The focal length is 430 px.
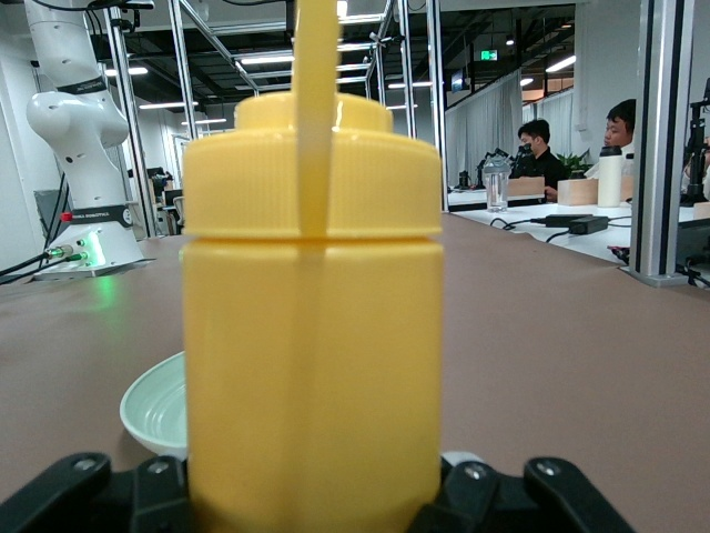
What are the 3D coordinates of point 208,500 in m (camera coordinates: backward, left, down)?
(-0.092, 0.032, 0.050)

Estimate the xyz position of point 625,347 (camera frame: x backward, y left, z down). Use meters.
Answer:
(-0.374, -0.235, 0.069)

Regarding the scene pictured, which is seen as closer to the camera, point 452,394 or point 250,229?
point 250,229

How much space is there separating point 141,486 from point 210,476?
0.025m

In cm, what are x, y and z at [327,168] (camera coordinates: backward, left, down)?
(-7.5, 0.5, -1.7)

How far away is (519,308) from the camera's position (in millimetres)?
502

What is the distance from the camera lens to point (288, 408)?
7.8 centimetres

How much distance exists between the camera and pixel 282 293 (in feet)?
0.247

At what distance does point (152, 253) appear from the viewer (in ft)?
4.053

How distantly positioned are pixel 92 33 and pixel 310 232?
4.187 feet

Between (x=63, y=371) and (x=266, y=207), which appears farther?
(x=63, y=371)

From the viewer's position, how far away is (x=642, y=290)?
52.6 cm

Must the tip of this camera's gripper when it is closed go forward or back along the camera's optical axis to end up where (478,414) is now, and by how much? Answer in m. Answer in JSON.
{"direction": "forward", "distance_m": 0.125}

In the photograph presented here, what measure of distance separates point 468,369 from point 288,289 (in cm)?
31.2

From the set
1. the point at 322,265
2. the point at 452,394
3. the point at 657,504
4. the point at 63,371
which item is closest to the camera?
the point at 322,265

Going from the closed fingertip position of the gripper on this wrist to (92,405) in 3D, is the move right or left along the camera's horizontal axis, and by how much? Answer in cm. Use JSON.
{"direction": "left", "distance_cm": 20.6}

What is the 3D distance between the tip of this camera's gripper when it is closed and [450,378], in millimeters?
202

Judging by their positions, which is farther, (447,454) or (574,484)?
(447,454)

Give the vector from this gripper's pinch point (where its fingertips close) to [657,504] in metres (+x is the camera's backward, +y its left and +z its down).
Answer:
(-0.038, -0.153, 0.052)

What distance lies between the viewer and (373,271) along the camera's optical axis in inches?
3.07

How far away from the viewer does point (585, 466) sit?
231 mm

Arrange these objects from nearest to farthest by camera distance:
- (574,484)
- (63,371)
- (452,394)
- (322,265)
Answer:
(322,265) → (574,484) → (452,394) → (63,371)

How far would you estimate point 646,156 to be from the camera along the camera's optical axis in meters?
0.543

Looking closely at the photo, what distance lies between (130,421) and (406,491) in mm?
248

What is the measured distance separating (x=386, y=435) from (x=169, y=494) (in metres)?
0.053

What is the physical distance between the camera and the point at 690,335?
386mm

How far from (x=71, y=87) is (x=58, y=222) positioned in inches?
13.23
